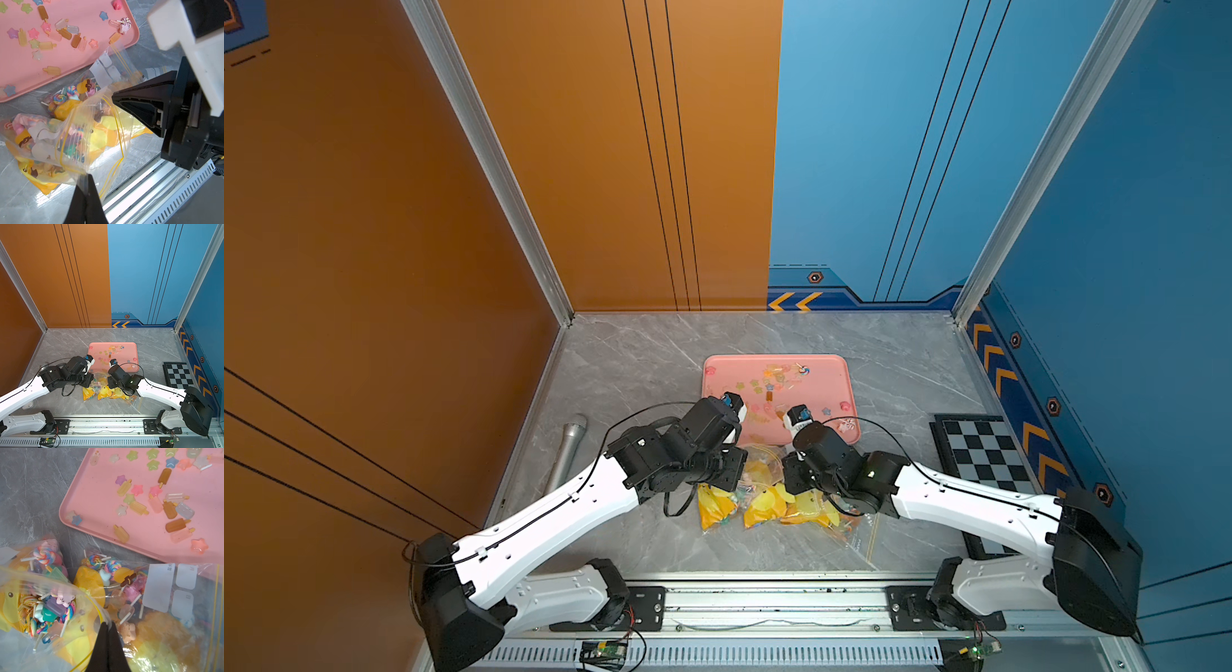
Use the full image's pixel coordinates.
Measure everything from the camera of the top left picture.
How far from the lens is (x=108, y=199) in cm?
28.6

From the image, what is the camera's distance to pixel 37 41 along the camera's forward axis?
0.237 m

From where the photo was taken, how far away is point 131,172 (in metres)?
0.317

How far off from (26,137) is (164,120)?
7.54 inches

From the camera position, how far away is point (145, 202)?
32.6 centimetres

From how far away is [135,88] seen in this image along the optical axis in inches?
6.80

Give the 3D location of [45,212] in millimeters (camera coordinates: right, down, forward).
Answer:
(-129, 183, 225)

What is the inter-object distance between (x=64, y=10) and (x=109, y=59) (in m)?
0.154

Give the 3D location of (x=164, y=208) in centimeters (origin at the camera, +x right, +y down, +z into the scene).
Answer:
(12.5, 22.2, 34.7)

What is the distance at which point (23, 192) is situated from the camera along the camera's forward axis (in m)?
0.210

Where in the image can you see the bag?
[81,139]

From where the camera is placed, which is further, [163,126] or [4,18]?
[4,18]

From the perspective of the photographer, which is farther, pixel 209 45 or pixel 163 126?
pixel 163 126

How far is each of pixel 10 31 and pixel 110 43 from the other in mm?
221

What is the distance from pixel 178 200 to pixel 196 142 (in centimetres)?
32.6

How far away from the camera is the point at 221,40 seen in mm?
81

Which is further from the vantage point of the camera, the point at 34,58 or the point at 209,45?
the point at 34,58

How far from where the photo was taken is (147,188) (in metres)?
0.332
